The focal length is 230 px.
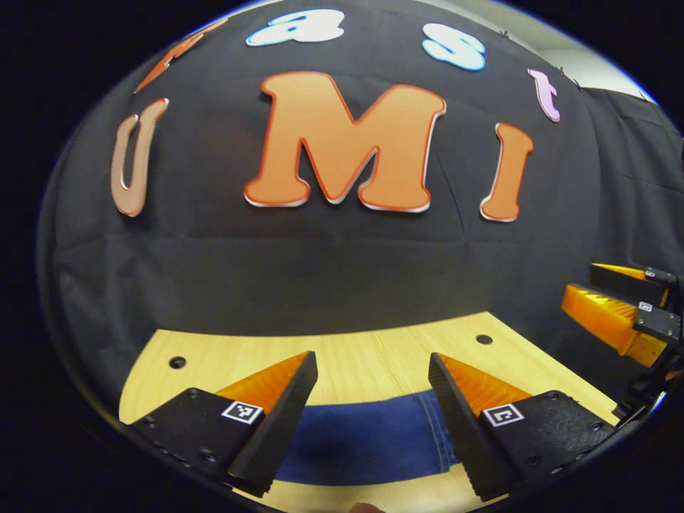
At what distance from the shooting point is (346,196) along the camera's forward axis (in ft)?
1.37

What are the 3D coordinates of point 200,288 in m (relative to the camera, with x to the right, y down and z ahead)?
(-0.357, 0.085, 0.486)

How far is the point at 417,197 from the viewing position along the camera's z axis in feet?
1.41

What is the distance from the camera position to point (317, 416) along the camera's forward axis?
1.037ft

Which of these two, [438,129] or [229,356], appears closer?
[438,129]

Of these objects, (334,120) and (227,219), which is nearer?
(334,120)

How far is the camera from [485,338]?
0.52 m

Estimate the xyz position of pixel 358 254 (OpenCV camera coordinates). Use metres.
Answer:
(0.035, -0.004, 0.482)

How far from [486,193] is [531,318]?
1.798 feet

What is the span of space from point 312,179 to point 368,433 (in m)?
0.52

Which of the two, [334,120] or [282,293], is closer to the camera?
[334,120]

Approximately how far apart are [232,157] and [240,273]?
0.28 meters

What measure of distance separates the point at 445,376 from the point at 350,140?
0.41 m

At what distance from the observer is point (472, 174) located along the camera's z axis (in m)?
0.43

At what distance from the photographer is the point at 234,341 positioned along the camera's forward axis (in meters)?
0.54

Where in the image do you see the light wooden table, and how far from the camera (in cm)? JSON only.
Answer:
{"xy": [376, 353], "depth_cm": 51.9}

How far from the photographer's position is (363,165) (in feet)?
1.26

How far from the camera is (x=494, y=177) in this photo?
422 millimetres
